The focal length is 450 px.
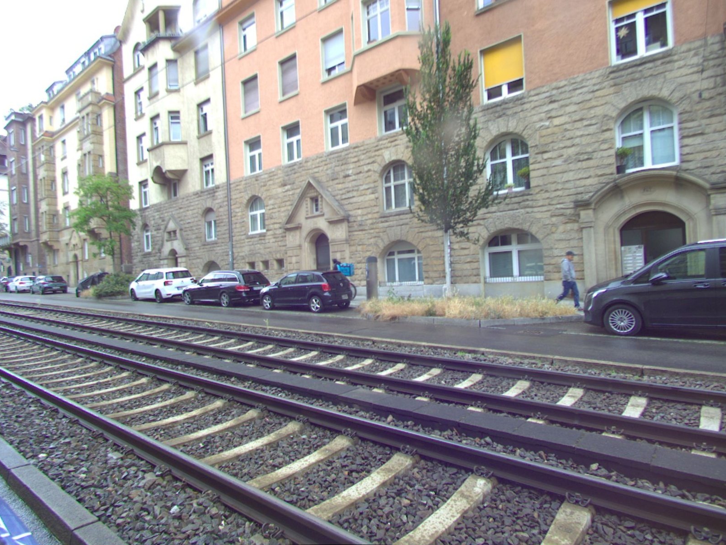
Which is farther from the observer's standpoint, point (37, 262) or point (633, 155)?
point (37, 262)

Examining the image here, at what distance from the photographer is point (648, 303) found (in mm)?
9324

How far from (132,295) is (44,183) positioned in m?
30.2

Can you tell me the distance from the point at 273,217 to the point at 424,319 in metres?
13.4

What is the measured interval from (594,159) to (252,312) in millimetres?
12643

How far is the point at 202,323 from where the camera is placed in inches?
495

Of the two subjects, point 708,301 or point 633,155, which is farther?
point 633,155

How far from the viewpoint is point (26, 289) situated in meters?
37.0

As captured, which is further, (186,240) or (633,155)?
(186,240)

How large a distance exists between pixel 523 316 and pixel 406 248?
312 inches

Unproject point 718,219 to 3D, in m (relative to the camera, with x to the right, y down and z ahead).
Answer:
(9.26, -1.36, 12.24)

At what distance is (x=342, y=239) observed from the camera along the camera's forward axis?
2031cm

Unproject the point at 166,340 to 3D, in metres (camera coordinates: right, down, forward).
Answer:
(-4.79, 1.62, 10.84)

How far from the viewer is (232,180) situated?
84.7 feet

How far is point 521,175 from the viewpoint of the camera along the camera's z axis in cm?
1567

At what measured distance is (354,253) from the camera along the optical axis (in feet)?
66.4

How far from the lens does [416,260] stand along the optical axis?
18775 millimetres

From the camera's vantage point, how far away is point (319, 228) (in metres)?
21.4

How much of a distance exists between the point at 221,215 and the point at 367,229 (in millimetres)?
11071

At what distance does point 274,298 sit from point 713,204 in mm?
13371

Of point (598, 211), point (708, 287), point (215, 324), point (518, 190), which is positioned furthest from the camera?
point (518, 190)

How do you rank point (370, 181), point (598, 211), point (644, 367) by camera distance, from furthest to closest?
point (370, 181) > point (598, 211) > point (644, 367)

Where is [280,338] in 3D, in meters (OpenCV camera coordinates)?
(-1.89, 1.44, 10.18)
